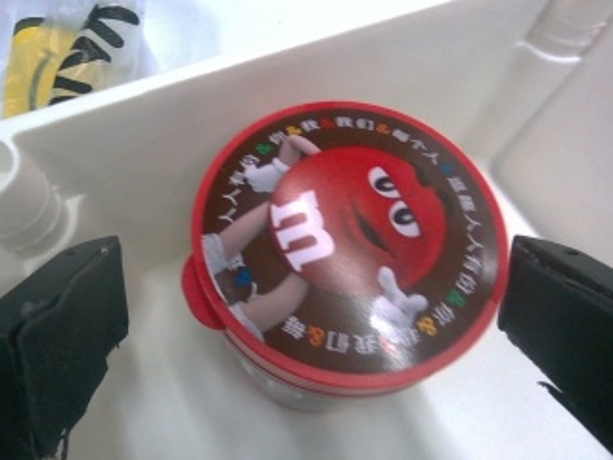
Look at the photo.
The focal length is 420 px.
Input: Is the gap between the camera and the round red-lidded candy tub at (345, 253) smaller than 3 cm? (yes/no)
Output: no
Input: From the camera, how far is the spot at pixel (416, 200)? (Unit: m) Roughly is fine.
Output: 0.09 m
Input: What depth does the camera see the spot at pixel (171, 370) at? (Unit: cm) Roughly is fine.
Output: 14 cm
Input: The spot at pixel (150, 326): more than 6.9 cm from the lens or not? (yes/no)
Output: yes
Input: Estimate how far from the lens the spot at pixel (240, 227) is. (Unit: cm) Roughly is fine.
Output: 8 cm
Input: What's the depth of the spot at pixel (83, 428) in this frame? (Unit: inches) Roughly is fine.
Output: 5 in
